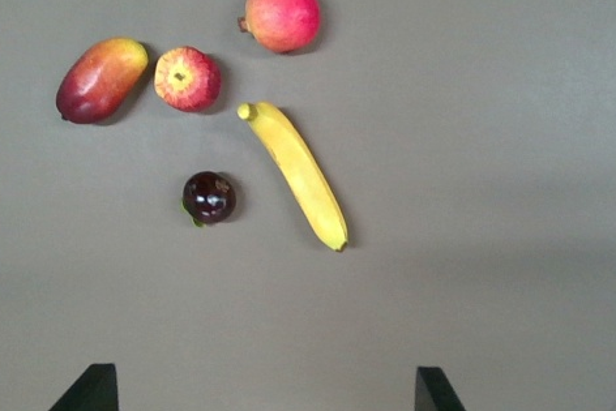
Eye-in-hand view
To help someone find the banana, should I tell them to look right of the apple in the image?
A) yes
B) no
A
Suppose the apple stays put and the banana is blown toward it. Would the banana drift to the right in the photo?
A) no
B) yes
A
